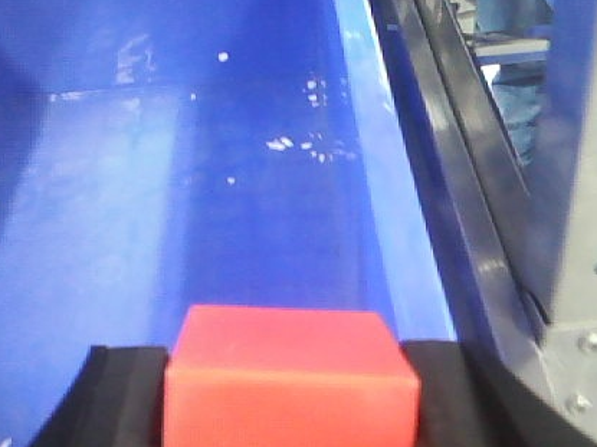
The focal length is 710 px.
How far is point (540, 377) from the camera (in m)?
0.367
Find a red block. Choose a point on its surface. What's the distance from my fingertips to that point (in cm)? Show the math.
Where the fingertips would meet: at (281, 377), depth ≈ 12.0 cm
Red block: at (291, 431), depth ≈ 9.6 cm
Forward = object depth - fingertip depth = 9.6 - 12.0 = -2.4 cm
Right of the fingertips ≈ 0.1 cm
Down from the fingertips ≈ 0.1 cm
Total distance = √(forward² + right² + down²) = √((-2.4)² + 0.1² + 0.1²) = 2.4 cm
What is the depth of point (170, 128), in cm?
58.0
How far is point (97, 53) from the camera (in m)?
0.603
